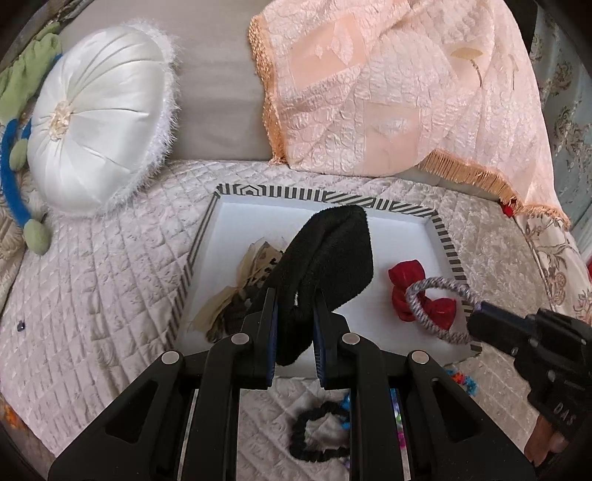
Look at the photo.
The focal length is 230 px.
**Can you tell how far point [130, 372] is from the camera? Answer in cm.**
15.3

**Depth reading at point [226, 360]? Answer in cm.**
6.4

**How much distance separates the camera from point [169, 133]? Answer in cm.**
26.3

